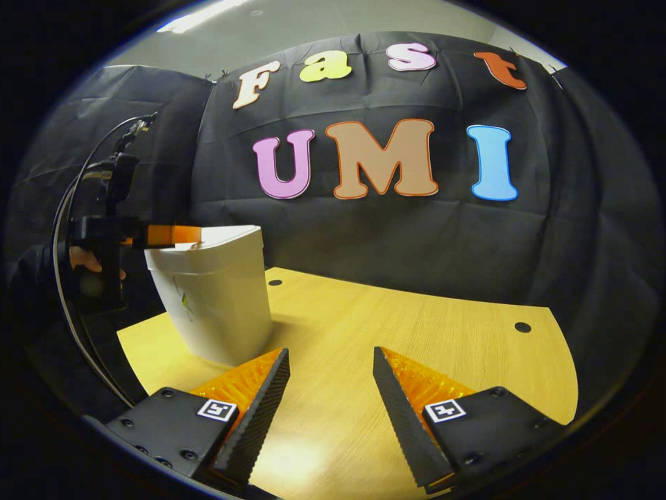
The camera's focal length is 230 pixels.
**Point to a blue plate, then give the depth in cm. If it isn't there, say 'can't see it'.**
can't see it

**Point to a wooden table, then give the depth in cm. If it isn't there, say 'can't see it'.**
(446, 347), 41.1cm

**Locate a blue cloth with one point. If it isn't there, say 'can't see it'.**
can't see it

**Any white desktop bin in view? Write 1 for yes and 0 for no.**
1

